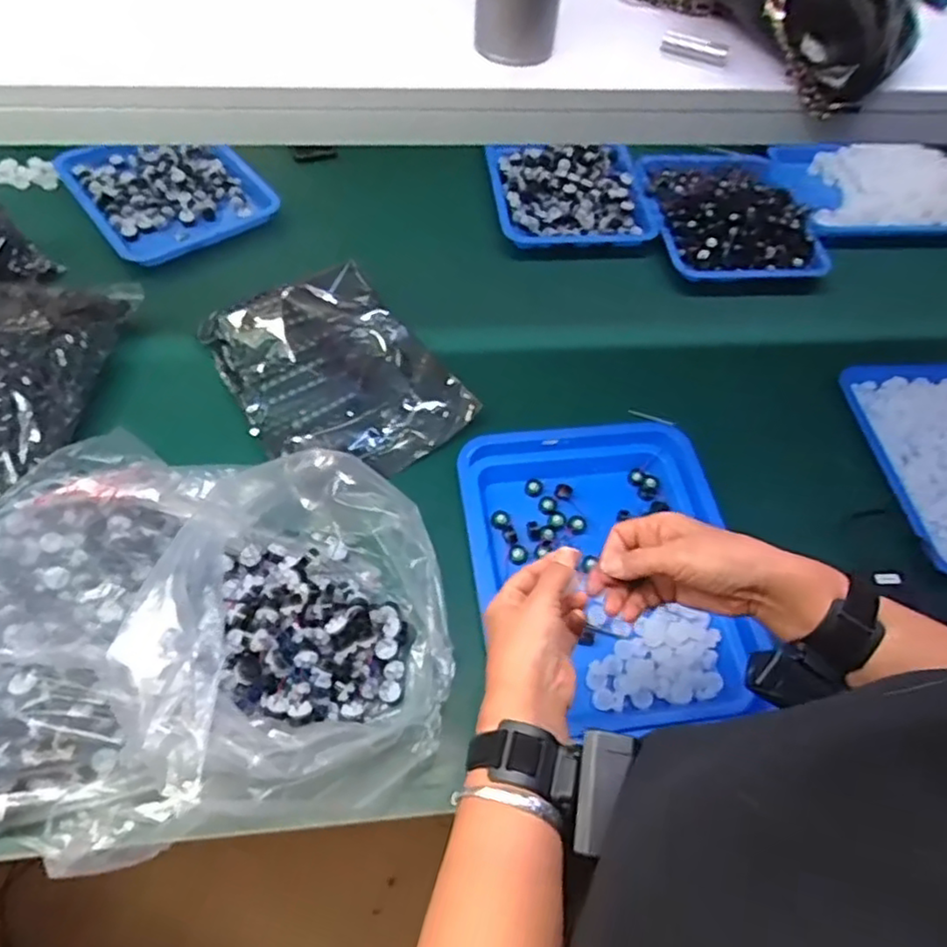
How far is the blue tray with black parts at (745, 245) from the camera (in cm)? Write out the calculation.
Endpoints: (638, 161), (829, 270)
Physical size ≈ 34.6 cm
Apparent size = √((829 − 638)² + (270 − 161)²) = 220 px
Focal length ≈ 660 px
Distance = focal length × physical size ÷ apparent size = 660 × 34.6 ÷ 220 = 103.8 cm
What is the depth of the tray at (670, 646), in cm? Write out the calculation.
Endpoints: (462, 449), (764, 707)
Physical size ≈ 44.5 cm
Apparent size = √((764 − 462)² + (707 − 449)²) = 397 px
Distance = focal length × physical size ÷ apparent size = 660 × 44.5 ÷ 397 = 74.0 cm
